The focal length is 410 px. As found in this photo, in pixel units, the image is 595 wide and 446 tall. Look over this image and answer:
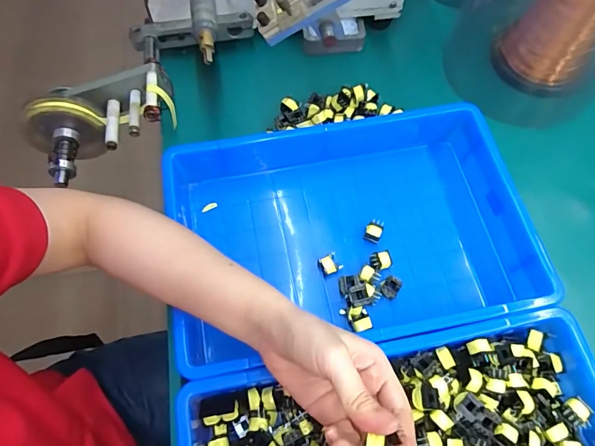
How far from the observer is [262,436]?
0.347 metres

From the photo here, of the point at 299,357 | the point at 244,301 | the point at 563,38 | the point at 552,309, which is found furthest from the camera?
the point at 563,38

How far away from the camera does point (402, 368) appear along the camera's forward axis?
1.232 ft

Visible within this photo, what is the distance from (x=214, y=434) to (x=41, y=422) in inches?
5.55

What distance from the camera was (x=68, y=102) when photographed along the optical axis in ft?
1.567

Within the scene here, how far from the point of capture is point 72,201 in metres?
0.357

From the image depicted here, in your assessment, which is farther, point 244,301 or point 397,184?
point 397,184

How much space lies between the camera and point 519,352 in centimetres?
38.1

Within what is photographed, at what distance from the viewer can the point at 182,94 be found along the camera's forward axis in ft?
2.124

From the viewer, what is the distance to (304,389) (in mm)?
300

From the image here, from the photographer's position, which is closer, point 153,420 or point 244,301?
point 244,301

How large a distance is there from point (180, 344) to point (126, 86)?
0.320m

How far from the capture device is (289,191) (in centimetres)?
49.7

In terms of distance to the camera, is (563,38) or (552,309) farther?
(563,38)

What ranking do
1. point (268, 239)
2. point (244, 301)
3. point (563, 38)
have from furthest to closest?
point (563, 38) → point (268, 239) → point (244, 301)

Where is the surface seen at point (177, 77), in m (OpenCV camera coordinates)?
(-0.182, -0.221, 0.622)

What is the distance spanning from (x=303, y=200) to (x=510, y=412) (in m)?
0.298

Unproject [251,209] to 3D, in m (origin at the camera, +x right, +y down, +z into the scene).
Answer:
(-0.055, -0.017, 0.487)

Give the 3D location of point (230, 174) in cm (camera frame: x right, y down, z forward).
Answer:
(-8.2, -5.9, 50.0)

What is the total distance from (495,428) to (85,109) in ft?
1.769

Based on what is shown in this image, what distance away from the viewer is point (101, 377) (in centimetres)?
51.7

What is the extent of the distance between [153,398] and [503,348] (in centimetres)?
41.3

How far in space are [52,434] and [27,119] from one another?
1.128 ft
